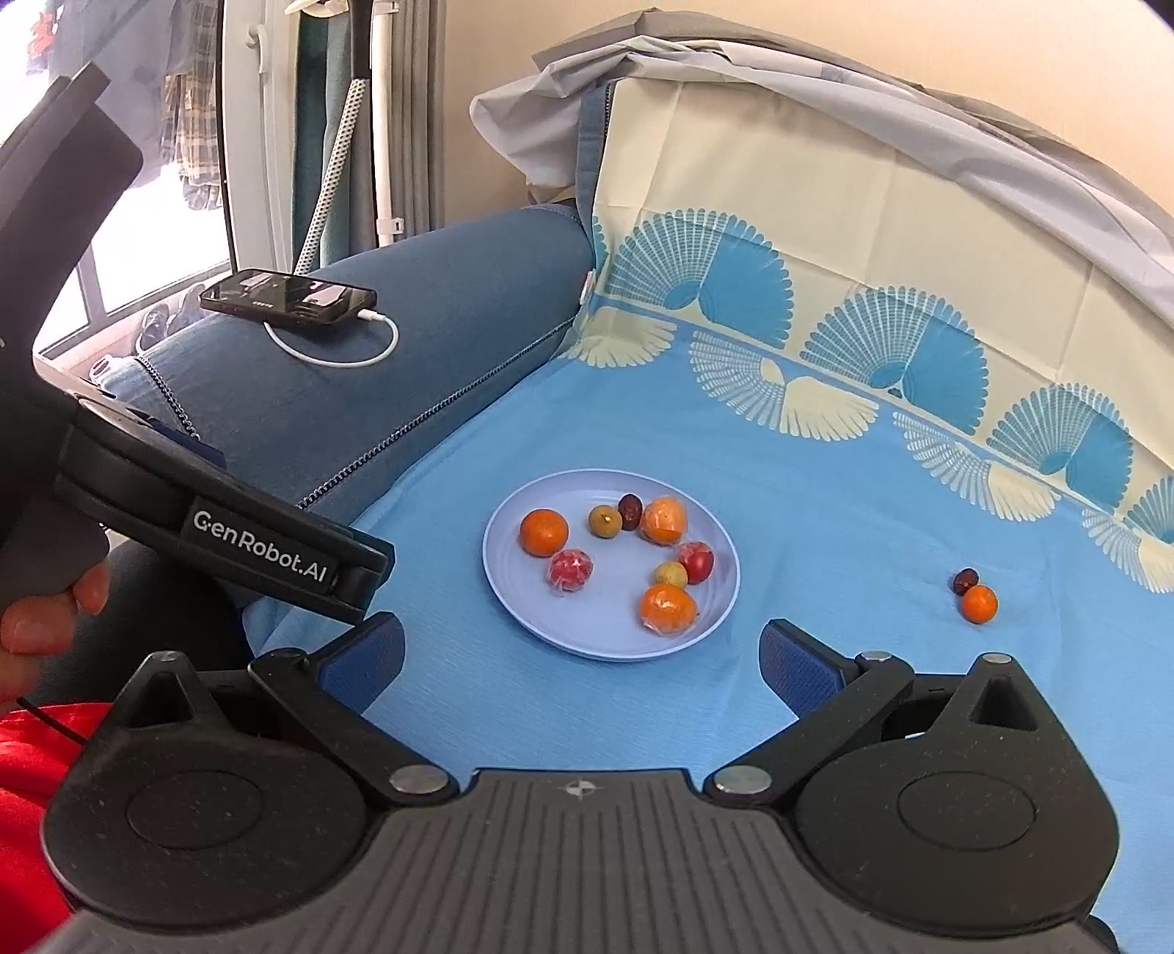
**Given a 2 centimeters finger opening, is the plastic-wrapped orange at (666, 521) too wide? Return a boolean.**
true

**Is the tangerine at (544, 531) narrow enough to go between the gripper's fingers at their full opening of 2 centimeters? Return a boolean.**
false

**With respect to the plate at (596, 621), what is the relative position of the tangerine at (544, 531) along the camera's left/right, up/down and forward/back axes? [cm]**
left: 4.0 centimeters, then up: 6.3 centimeters, then forward: 3.3 centimeters

**How do I get the plastic-wrapped orange at (666, 521) to the location of the tangerine at (544, 531)? Answer in camera directions: left/right, up/down, forward/back. [cm]**
left: 9.9 centimeters, then down: 0.7 centimeters, then back: 2.2 centimeters

